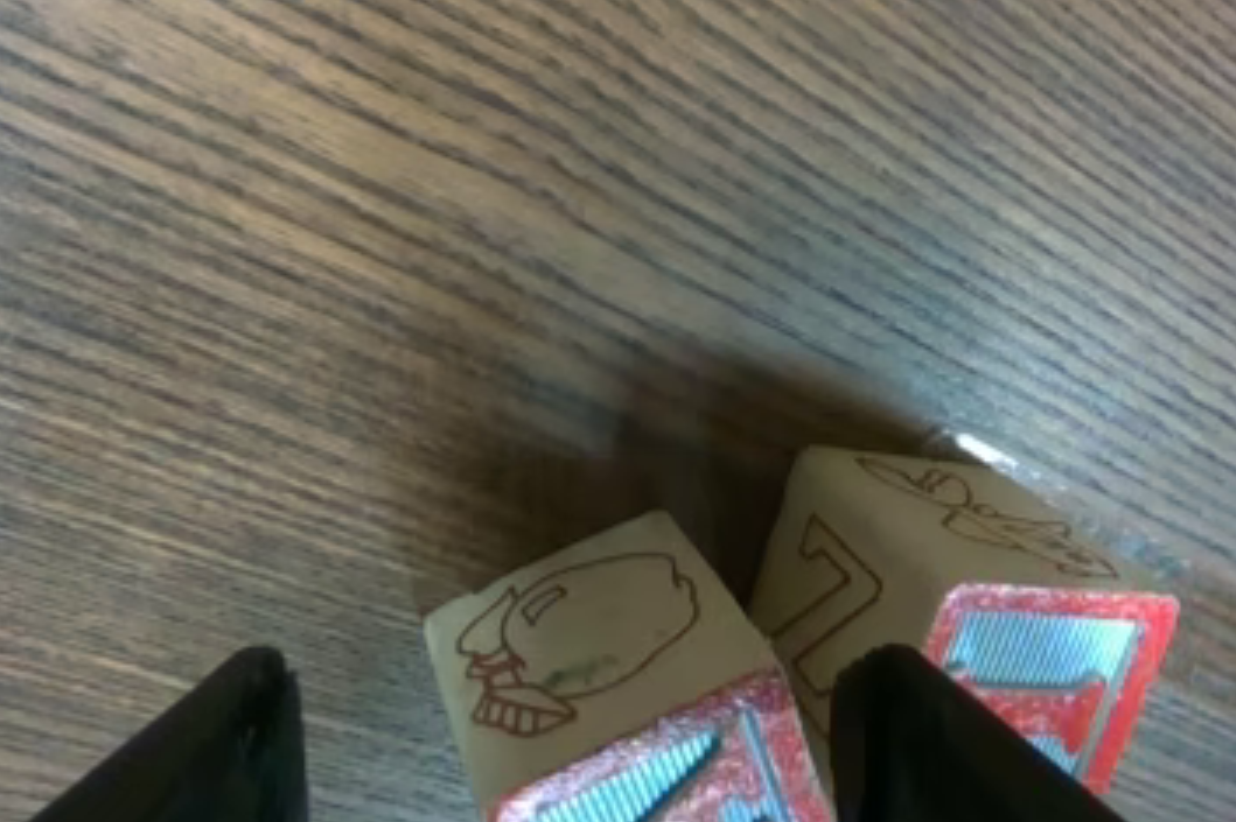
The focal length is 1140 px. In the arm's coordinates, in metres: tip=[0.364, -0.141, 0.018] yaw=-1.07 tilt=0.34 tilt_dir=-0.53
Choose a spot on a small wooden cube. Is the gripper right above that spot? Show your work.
Small wooden cube: pixel (621, 704)
Spot straight below the gripper: (506, 560)
Error right in the picture ≈ 0.006 m
Error up in the picture ≈ -0.003 m
Picture right, in the arm's axes = (cos(yaw), sin(yaw)) = (cos(-1.07), sin(-1.07)) = (0.480, -0.877)
Picture up, in the arm's axes = (-sin(yaw), cos(yaw)) = (0.877, 0.480)
Move = error right · picture right + error up · picture up = 0.006 · (0.480, -0.877) + (-0.003) · (0.877, 0.480) = (0.000, -0.007) m
Goal = tip + move = (0.364, -0.141) + (0.000, -0.007) = (0.364, -0.148) m
Distance to move = √(0.000² + (-0.007)²) = 0.007 m
Lined up (within 0.02 m)? 0.007 < 0.02, so yes
